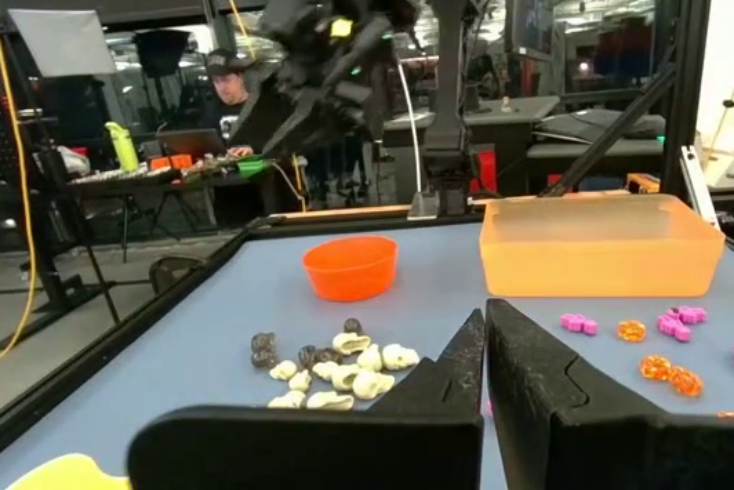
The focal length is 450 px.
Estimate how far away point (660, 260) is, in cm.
45.7
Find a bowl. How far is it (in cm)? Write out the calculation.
Location: (355, 278)
Opposite edges: (308, 274), (394, 263)
Span in the image = √((394 - 308)² + (274 - 263)²) = 87 px
Actual span ≈ 10.2 cm
Distance from the camera = focal length × actual span / span in the image = 450 × 10.2 / 87 = 52.8 cm
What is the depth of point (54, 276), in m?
2.422
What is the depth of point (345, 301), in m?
0.526
